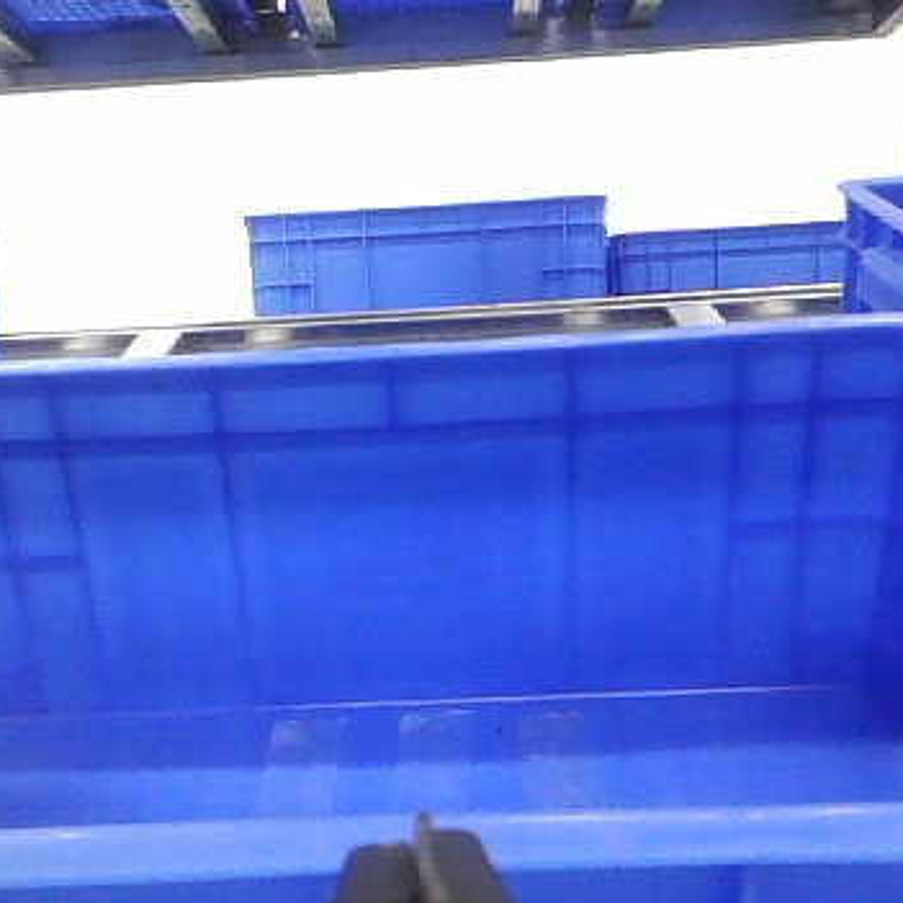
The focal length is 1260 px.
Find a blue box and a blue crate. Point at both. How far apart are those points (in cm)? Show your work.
Blue box: pixel (716, 258), depth ≈ 179.1 cm
Blue crate: pixel (477, 250), depth ≈ 149.3 cm
Gap across the image ≈ 36.3 cm
Depth gap = 179.1 - 149.3 = 29.8 cm
Total distance = sqrt(gap across the image^2 + depth gap^2) = sqrt(36.3^2 + 29.8^2) = 47.0 cm
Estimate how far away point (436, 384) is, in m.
0.49
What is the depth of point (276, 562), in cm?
52.5
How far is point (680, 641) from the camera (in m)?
0.54
